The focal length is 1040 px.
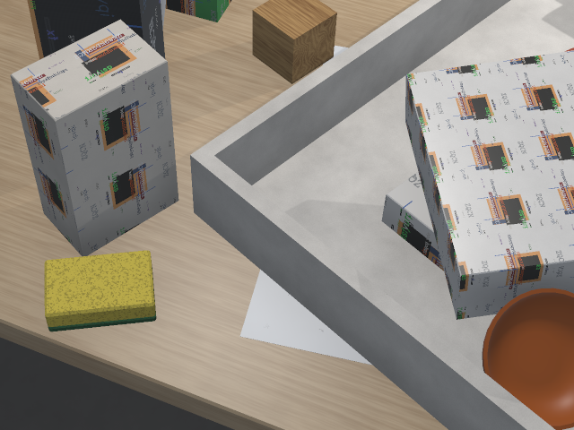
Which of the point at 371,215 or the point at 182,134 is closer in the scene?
the point at 371,215

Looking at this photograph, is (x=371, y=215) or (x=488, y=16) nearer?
(x=371, y=215)

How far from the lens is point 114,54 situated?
0.79 m

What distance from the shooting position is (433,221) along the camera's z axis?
84.2 centimetres

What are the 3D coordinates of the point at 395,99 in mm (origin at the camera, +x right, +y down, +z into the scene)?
(103, -110, 996)

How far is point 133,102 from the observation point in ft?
2.58

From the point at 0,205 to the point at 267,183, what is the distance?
0.775 feet

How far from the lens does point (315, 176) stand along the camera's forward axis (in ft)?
3.06

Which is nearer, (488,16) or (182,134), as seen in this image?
(182,134)

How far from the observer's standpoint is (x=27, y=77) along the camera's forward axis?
768mm

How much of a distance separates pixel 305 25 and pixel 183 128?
151 mm

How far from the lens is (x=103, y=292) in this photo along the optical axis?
2.688 feet

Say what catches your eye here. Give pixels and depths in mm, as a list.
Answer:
- cube [293,36]: 968 mm
- box [525,177]: 801 mm
- sponge [99,290]: 820 mm

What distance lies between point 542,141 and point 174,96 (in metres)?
0.36

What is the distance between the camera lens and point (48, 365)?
1.81 meters

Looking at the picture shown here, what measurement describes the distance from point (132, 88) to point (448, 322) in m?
0.31

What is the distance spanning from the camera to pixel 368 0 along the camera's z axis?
109.2 centimetres

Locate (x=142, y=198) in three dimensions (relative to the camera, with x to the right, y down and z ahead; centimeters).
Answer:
(-12.2, -1.4, 87.2)
